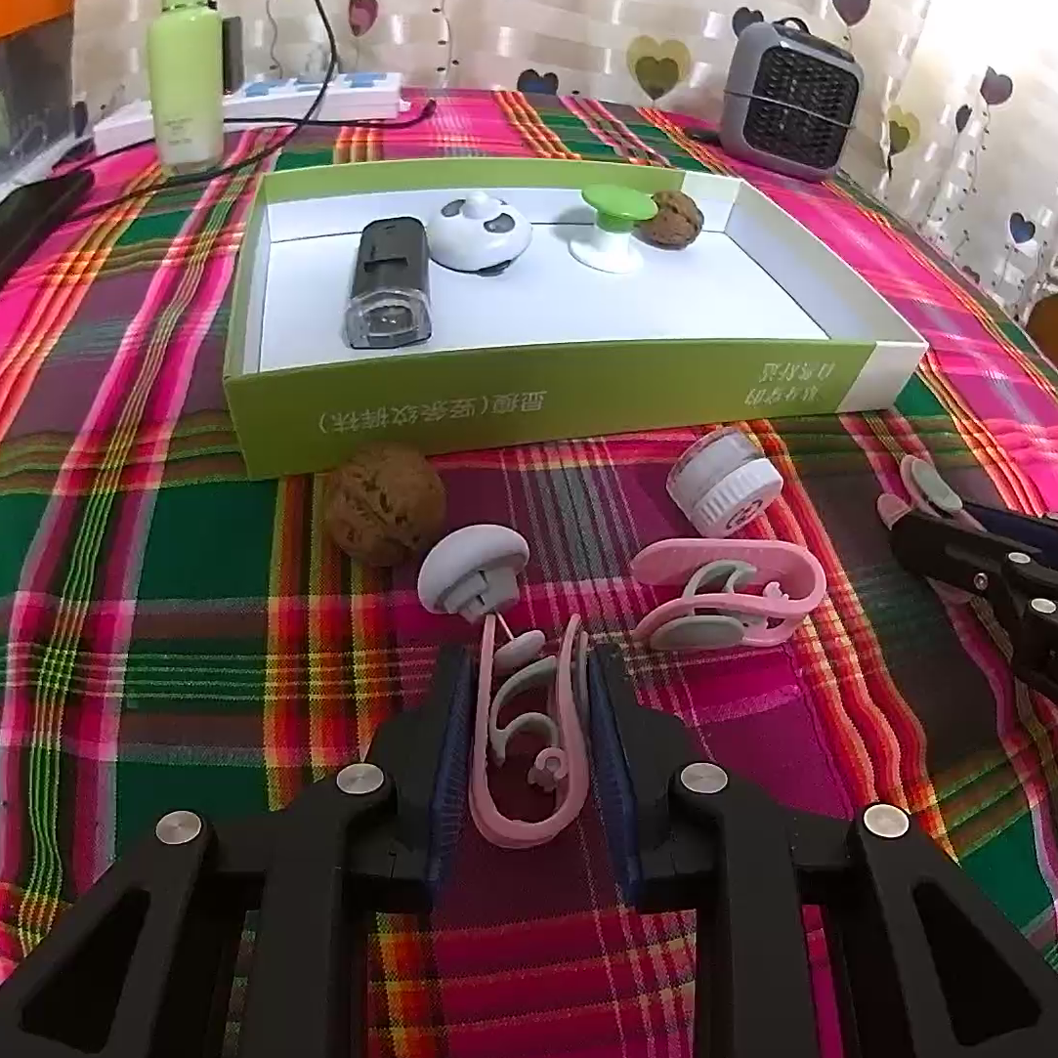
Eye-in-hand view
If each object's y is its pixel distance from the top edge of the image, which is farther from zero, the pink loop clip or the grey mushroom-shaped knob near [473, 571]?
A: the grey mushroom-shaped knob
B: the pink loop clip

B: the pink loop clip

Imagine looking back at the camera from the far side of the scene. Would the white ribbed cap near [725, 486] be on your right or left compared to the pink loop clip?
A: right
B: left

B: left

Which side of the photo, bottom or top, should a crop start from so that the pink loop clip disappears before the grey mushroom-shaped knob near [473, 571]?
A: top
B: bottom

B: bottom

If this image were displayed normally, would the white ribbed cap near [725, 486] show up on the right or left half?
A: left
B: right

B: right

